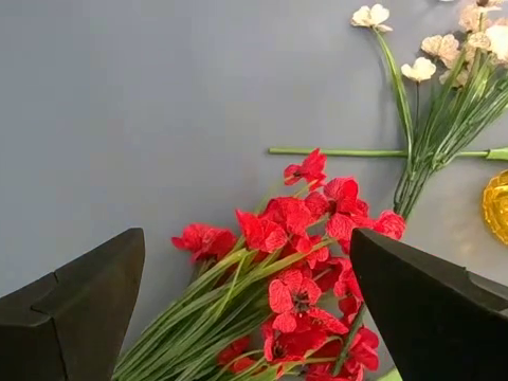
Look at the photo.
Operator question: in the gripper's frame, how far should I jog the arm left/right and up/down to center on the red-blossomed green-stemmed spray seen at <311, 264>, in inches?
It's 1.4 inches right and 1.8 inches down.
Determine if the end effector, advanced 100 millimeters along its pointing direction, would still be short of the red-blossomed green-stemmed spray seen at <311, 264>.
No.
